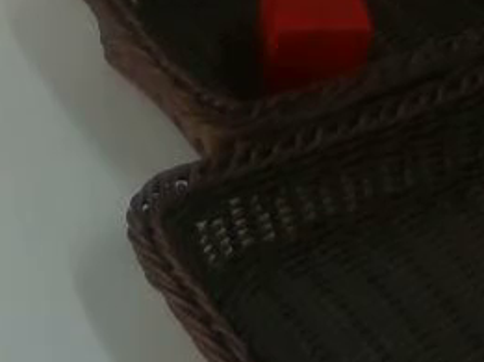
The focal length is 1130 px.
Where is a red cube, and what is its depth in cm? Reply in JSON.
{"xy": [314, 25], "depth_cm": 57.0}
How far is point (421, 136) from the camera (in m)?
0.555
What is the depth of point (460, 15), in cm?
66.8
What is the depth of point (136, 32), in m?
0.556
